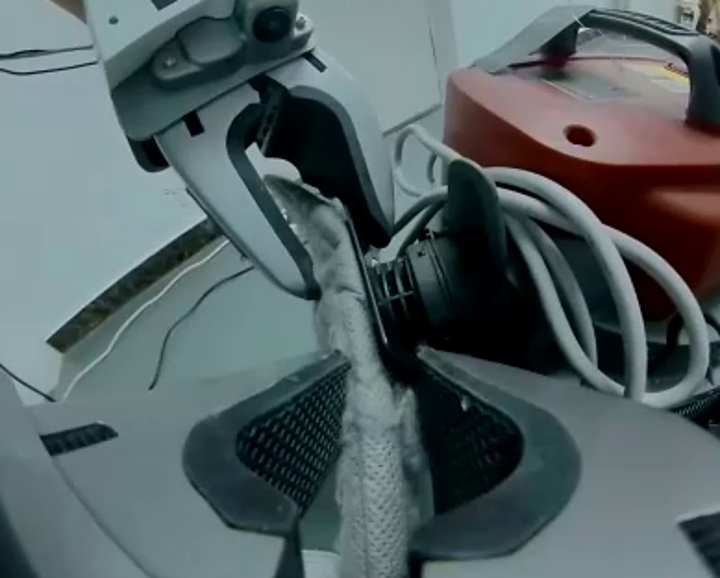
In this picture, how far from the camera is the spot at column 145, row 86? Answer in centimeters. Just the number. 7.9
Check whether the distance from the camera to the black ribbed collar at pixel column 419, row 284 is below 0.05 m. No.
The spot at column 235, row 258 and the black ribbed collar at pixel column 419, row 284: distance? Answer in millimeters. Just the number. 794
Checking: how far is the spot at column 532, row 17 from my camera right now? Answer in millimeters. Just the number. 846
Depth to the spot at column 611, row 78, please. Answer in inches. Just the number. 3.8
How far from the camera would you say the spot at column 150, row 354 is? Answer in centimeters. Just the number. 69.1
